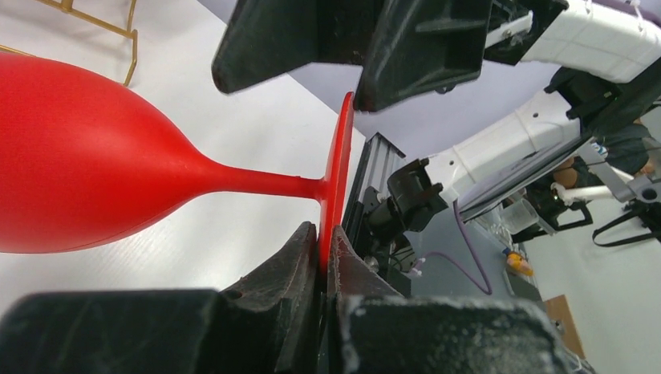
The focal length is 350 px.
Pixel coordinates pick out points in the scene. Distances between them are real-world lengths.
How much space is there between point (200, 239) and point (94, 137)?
29.8 cm

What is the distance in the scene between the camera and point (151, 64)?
0.513m

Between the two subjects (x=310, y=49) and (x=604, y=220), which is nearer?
(x=310, y=49)

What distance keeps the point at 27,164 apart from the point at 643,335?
2730mm

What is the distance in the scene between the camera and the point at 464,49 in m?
0.158

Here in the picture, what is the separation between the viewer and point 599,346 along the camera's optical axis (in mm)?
2064

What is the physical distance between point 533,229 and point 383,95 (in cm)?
167.2

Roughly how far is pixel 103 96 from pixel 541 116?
18.50 inches

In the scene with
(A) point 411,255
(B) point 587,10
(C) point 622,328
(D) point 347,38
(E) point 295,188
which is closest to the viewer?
(E) point 295,188

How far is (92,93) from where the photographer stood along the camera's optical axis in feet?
0.416

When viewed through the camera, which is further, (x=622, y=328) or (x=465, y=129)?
(x=622, y=328)

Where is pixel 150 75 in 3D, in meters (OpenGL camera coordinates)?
(-0.257, 0.159, -0.499)

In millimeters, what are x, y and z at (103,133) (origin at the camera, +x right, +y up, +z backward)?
(-79, 18, -121)

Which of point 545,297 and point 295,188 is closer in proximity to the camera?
point 295,188

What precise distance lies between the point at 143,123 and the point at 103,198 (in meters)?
0.031

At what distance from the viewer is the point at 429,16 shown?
0.464ft

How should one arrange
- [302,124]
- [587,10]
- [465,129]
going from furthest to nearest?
[465,129]
[302,124]
[587,10]

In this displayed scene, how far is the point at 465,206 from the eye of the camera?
2.818 ft

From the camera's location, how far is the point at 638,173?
69.8cm

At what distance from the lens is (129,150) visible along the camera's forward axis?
0.406ft

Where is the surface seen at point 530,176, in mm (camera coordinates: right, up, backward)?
(445, 22, -761)

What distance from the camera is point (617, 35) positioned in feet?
1.038

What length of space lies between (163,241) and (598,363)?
103.39 inches
